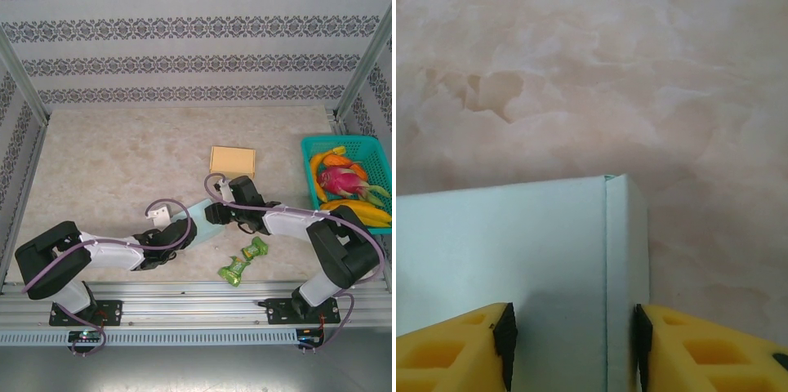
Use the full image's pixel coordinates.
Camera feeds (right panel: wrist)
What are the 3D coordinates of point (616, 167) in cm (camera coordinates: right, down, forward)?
(1.1, -1.2, 13.9)

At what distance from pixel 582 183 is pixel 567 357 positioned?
0.163 ft

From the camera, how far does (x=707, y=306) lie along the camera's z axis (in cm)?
11.6

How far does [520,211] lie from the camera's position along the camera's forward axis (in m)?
0.102

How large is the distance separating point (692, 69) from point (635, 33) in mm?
35

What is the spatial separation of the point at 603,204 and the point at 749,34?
10.0 centimetres

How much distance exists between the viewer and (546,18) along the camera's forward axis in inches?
6.78

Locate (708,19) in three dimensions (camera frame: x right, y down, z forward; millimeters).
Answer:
(50, -76, 142)

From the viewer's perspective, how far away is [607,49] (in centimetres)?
15.5

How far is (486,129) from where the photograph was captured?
0.168m

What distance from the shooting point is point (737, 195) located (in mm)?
121

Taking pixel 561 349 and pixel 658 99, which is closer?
pixel 561 349

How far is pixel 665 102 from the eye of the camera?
0.139m

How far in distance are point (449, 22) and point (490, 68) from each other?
0.181ft

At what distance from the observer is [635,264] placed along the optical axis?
0.098 meters

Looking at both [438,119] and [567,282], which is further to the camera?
[438,119]

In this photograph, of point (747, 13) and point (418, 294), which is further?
point (747, 13)
